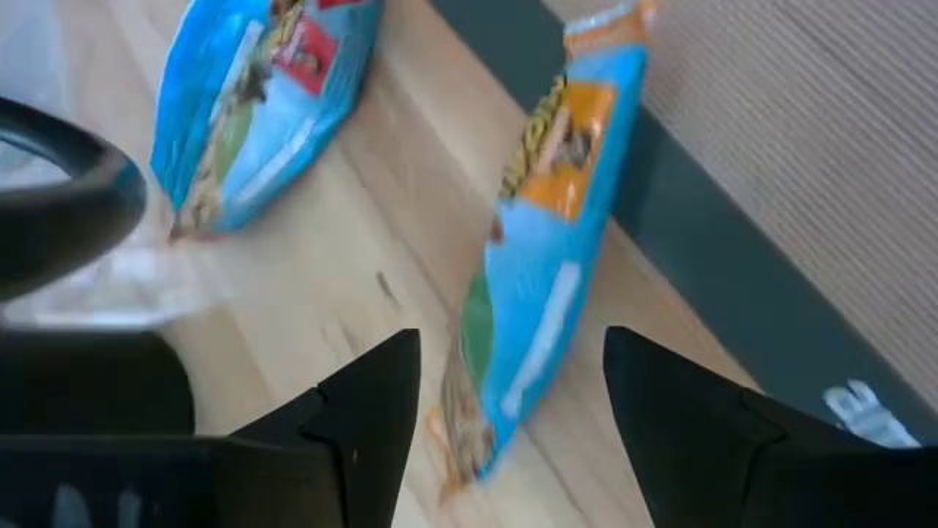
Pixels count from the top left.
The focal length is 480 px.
how far left right up down to get on the blue-and-orange granola bar located at (540, 280)
Answer in inches. I'd say 0.2 inches right and 0.5 inches up.
How far should the end effector advance along its axis to be level with the blue-and-orange granola bar located at (540, 280), in inches? Looks like 0.4 inches.
